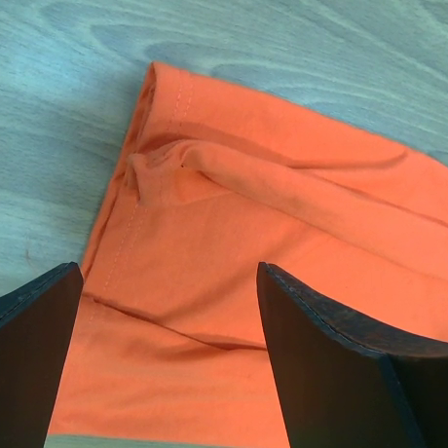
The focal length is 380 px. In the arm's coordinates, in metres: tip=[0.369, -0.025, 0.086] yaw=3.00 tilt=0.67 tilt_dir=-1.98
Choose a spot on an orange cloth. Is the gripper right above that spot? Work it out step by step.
Orange cloth: at (233, 179)
Spot straight below the gripper: (147, 227)
Error right in the picture ~ 0.046 m
Error up in the picture ~ 0.028 m
Picture right, in the arm's axes = (cos(yaw), sin(yaw)) = (cos(3.00), sin(3.00)) = (-0.990, 0.141)
Picture up, in the arm's axes = (-sin(yaw), cos(yaw)) = (-0.141, -0.990)
Move = error right * picture right + error up * picture up = 0.046 * (-0.990, 0.141) + 0.028 * (-0.141, -0.990) = (-0.049, -0.021) m
Target = tip + move = (0.369, -0.025) + (-0.049, -0.021) = (0.320, -0.046) m
Distance to move = sqrt((-0.049)**2 + (-0.021)**2) = 0.053 m
Lined up (within 0.02 m)? 0.053 >= 0.02, so no
